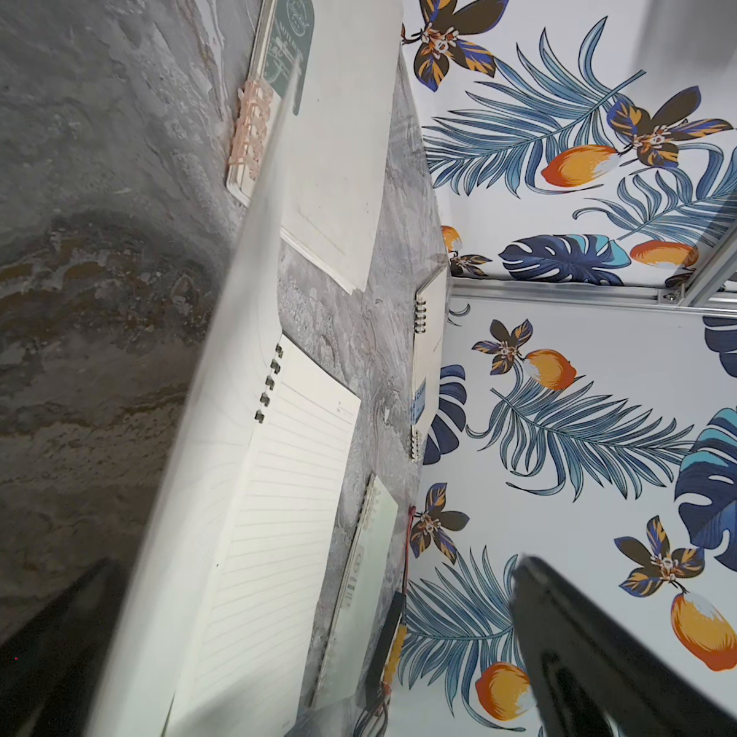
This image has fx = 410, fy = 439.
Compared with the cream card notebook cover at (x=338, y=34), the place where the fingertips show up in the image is lower.
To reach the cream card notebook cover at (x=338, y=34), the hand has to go right.
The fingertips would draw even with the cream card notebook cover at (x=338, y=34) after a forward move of 0.287 m.
